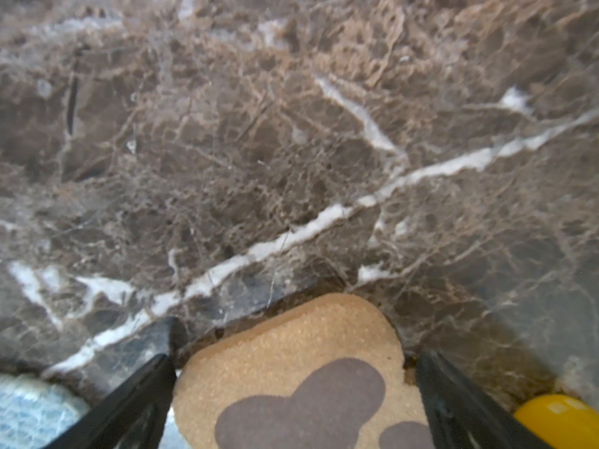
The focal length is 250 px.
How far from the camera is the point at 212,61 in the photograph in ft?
0.256

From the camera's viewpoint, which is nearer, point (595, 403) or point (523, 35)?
point (523, 35)

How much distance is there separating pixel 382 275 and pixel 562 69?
0.276 feet

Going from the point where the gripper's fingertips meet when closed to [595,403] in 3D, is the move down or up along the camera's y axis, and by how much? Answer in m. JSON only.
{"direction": "down", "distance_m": 0.020}

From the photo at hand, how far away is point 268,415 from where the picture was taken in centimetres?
9.8

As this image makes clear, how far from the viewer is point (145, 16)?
2.96 inches

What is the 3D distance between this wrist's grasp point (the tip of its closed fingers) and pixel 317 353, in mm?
11

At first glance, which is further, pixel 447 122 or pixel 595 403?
pixel 595 403

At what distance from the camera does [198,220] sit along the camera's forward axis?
88mm

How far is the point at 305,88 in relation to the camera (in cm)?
8.0

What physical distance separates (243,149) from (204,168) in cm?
1.4

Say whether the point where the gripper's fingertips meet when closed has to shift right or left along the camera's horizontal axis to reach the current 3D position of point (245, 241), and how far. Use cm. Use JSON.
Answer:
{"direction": "left", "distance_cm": 1.7}

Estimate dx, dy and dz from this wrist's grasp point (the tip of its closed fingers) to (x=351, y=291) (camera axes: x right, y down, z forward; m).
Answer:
(0.022, -0.026, 0.000)

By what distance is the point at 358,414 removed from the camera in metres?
0.099

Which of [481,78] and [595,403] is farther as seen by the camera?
[595,403]

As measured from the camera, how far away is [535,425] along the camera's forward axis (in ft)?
0.320

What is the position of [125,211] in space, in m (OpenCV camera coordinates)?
(-0.061, -0.004, 0.087)

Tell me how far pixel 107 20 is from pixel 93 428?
105 mm

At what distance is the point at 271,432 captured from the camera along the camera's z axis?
0.100m

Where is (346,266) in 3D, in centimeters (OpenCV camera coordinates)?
(1.7, 1.4, 9.3)

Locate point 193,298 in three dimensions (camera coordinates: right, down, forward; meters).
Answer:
(-0.040, 0.026, 0.094)

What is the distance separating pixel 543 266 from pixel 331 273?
0.079m

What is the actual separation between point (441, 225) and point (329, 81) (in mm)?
60

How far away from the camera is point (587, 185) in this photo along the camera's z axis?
0.089 meters
